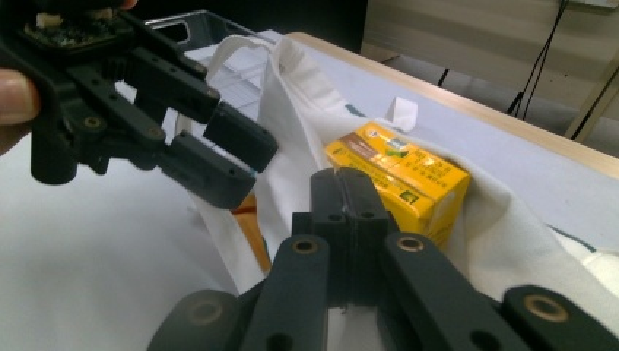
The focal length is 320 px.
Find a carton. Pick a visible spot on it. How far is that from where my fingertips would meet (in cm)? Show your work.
Where the fingertips would meet: at (334, 193), depth ≈ 11.2 cm
Carton: at (409, 182), depth ≈ 14.5 cm
Forward = object depth - fingertip depth = 14.5 - 11.2 = 3.3 cm
Right of the fingertips ≈ 3.7 cm
Down from the fingertips ≈ -0.3 cm
Distance = √(forward² + right² + down²) = √(3.3² + 3.7² + (-0.3)²) = 5.0 cm
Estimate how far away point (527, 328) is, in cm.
5.1
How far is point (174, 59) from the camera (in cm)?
17.0
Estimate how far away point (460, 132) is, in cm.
37.0
